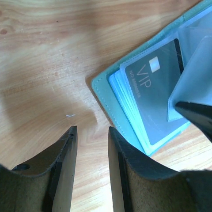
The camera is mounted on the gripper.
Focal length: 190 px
camera to the spot at [20, 172] distance pls
A: 3.5 centimeters
B: 2.0 centimeters
C: 6.4 centimeters
C
How far back from the lens is the holder at pixel [102, 88]?
A: 2.6 centimeters
B: 15.4 centimeters
C: 4.6 centimeters
D: 8.4 centimeters
B
What's the length of the vector from the holder at pixel [102, 88] to the spot at [137, 70]?
A: 3.1 centimeters
B: 6.7 centimeters
A
